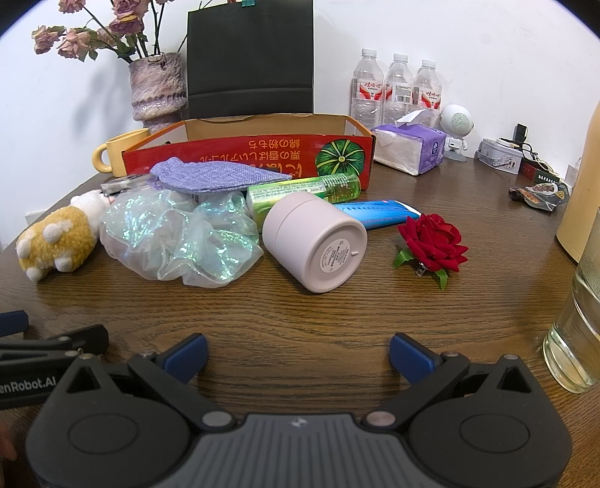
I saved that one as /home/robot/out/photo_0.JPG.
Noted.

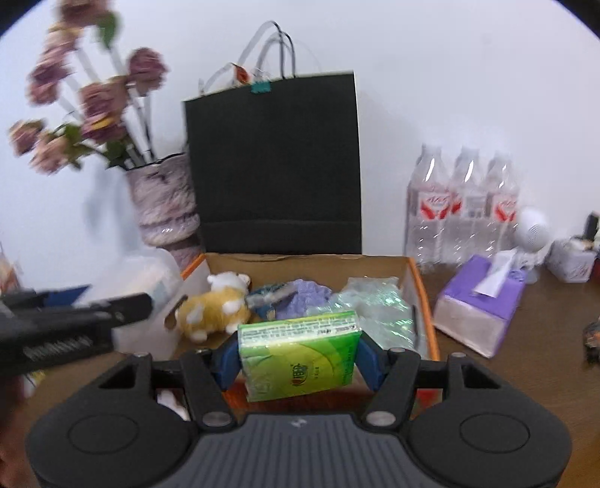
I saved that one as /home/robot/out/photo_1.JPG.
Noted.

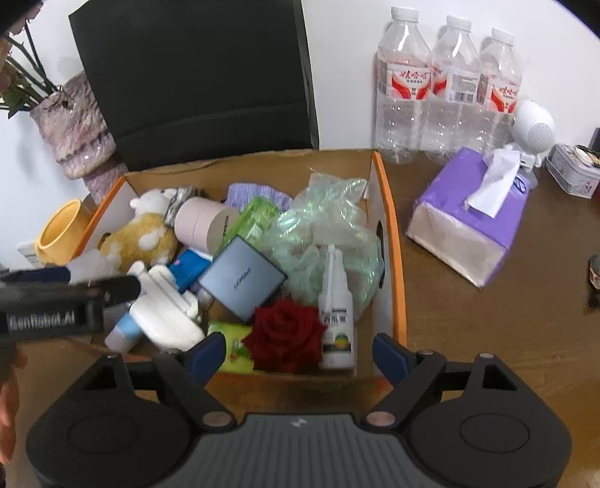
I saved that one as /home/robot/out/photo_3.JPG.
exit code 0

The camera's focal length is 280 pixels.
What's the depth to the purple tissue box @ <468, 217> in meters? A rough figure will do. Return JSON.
{"result_m": 0.21}
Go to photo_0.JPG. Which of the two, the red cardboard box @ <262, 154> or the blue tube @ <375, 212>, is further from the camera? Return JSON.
{"result": "red cardboard box"}
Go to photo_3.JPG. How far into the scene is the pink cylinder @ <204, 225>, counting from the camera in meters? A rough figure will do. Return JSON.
{"result_m": 0.26}
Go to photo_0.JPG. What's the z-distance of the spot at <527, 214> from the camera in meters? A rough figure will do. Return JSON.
{"result_m": 0.33}
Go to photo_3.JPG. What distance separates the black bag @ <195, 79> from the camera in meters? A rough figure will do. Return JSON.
{"result_m": 0.22}
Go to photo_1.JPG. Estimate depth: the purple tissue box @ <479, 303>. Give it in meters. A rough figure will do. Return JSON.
{"result_m": 0.28}
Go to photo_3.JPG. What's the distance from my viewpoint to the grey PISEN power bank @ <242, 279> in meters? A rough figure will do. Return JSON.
{"result_m": 0.23}
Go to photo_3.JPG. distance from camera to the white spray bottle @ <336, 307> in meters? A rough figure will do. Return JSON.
{"result_m": 0.21}
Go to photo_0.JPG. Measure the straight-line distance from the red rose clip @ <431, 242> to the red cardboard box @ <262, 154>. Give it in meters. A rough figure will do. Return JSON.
{"result_m": 0.22}
